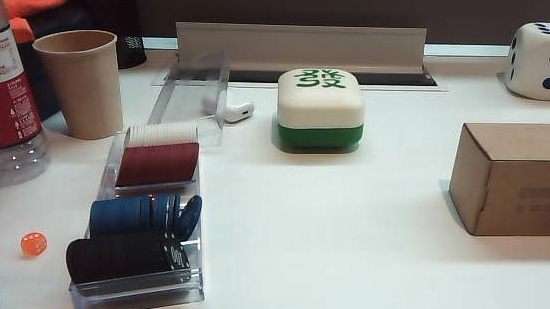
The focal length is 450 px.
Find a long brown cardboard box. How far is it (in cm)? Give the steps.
Pixel: (547, 179)
Edge pixels: (539, 235), (540, 124)
Size in pixels = sqrt((540 - 539)**2 + (235 - 124)**2) = 111 px
True size ~ 8.8 cm
Depth = focal length * true size / size in pixels = 450 * 8.8 / 111 = 35.7 cm
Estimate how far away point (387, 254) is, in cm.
33.3
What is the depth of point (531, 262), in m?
0.331
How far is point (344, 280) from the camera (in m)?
0.310
